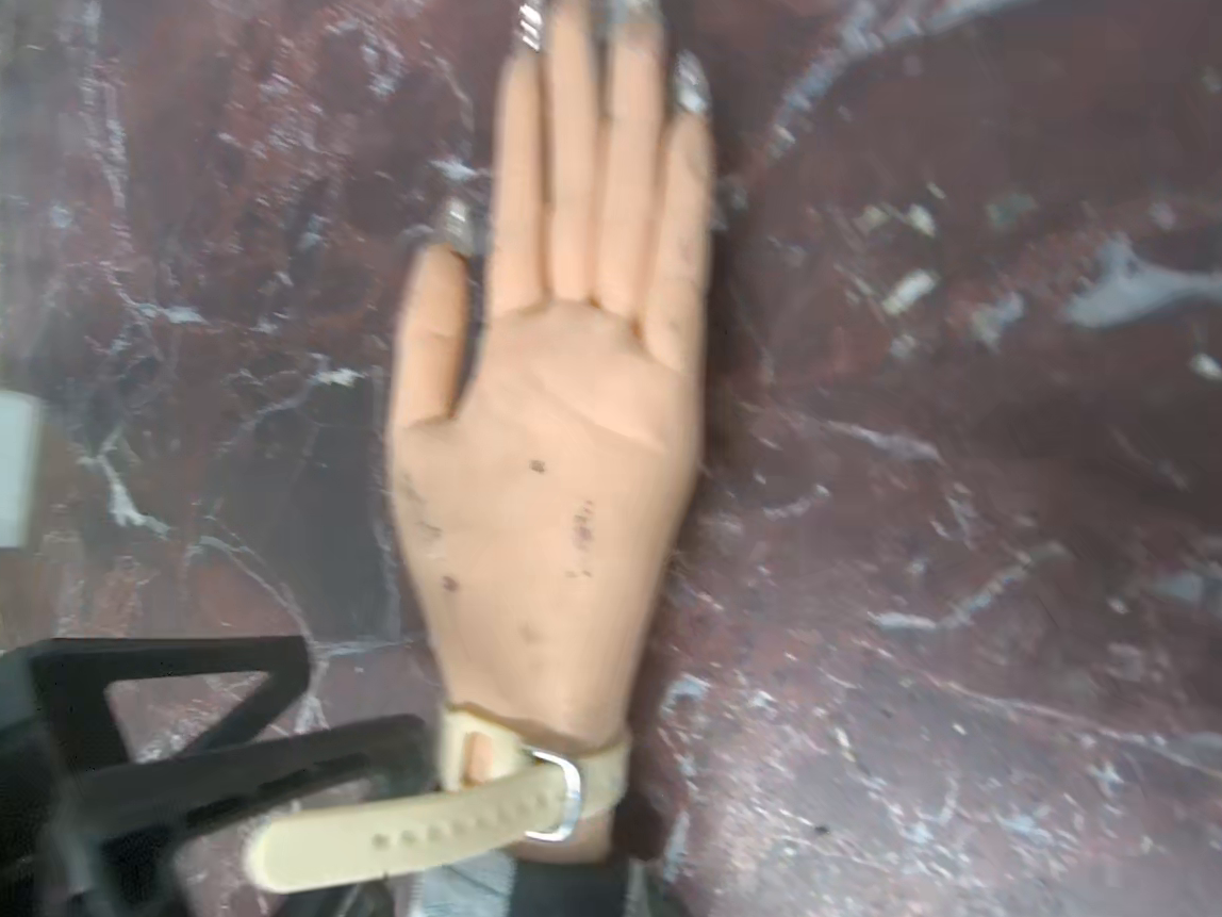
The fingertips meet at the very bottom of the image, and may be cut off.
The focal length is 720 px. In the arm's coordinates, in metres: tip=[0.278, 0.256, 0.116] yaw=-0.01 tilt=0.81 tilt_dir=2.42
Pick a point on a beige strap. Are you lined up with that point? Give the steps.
Beige strap: at (410, 834)
Spot straight below the gripper: (781, 739)
Gap right in the picture ≈ -0.045 m
Gap up in the picture ≈ -0.008 m
Picture right, in the arm's axes = (cos(yaw), sin(yaw)) = (cos(-0.01), sin(-0.01)) = (1.000, -0.010)
Picture up, in the arm's axes = (-sin(yaw), cos(yaw)) = (0.010, 1.000)
Move = gap right × picture right + gap up × picture up = -0.045 × (1.000, -0.010) + (-0.008) × (0.010, 1.000) = (-0.045, -0.008) m
Goal = tip + move = (0.278, 0.256) + (-0.045, -0.008) = (0.233, 0.248) m
Length of the move = √((-0.045)² + (-0.008)²) = 0.046 m
Lined up (within 0.02 m)? 0.046 ≥ 0.02, so no
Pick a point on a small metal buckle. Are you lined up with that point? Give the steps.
Small metal buckle: at (573, 776)
Spot straight below the gripper: (781, 739)
Gap right in the picture ≈ -0.034 m
Gap up in the picture ≈ -0.005 m
Picture right, in the arm's axes = (cos(yaw), sin(yaw)) = (cos(-0.01), sin(-0.01)) = (1.000, -0.010)
Picture up, in the arm's axes = (-sin(yaw), cos(yaw)) = (0.010, 1.000)
Move = gap right × picture right + gap up × picture up = -0.034 × (1.000, -0.010) + (-0.005) × (0.010, 1.000) = (-0.034, -0.005) m
Goal = tip + move = (0.278, 0.256) + (-0.034, -0.005) = (0.244, 0.251) m
Length of the move = √((-0.034)² + (-0.005)²) = 0.034 m
Lined up (within 0.02 m)? 0.034 ≥ 0.02, so no
